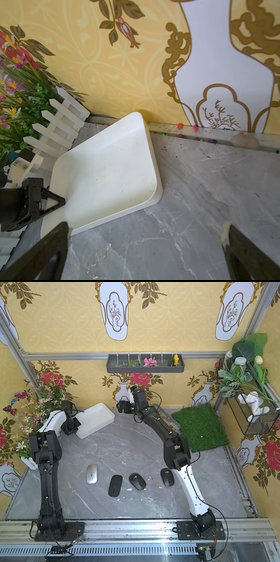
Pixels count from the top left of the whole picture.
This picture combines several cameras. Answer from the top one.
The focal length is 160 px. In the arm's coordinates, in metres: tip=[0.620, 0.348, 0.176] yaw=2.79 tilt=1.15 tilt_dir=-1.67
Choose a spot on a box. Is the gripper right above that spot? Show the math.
Box: pixel (107, 174)
Going straight down, the gripper lands at: (202, 248)
Gap right in the image ≈ -0.179 m
Gap up in the image ≈ 0.134 m
Image right, in the arm's axes = (cos(yaw), sin(yaw)) = (cos(2.79), sin(2.79)) = (-0.939, 0.344)
Image up, in the arm's axes = (-sin(yaw), cos(yaw)) = (-0.344, -0.939)
Move = gap right × image right + gap up × image up = -0.179 × (-0.939, 0.344) + 0.134 × (-0.344, -0.939) = (0.122, -0.187) m
New position = tip + move = (0.620, 0.348) + (0.122, -0.187) = (0.742, 0.161) m
Distance to move = √(0.122² + (-0.187)²) = 0.223 m
Lined up (within 0.02 m)? 0.223 ≥ 0.02, so no
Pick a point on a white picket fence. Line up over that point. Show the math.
White picket fence: pixel (58, 126)
Going straight down, the gripper lands at: (202, 248)
Gap right in the image ≈ -0.319 m
Gap up in the image ≈ 0.272 m
Image right, in the arm's axes = (cos(yaw), sin(yaw)) = (cos(2.79), sin(2.79)) = (-0.939, 0.344)
Image up, in the arm's axes = (-sin(yaw), cos(yaw)) = (-0.344, -0.939)
Move = gap right × image right + gap up × image up = -0.319 × (-0.939, 0.344) + 0.272 × (-0.344, -0.939) = (0.206, -0.365) m
New position = tip + move = (0.620, 0.348) + (0.206, -0.365) = (0.826, -0.017) m
Distance to move = √(0.206² + (-0.365)²) = 0.419 m
Lined up before moving (within 0.02 m)? 0.419 ≥ 0.02, so no
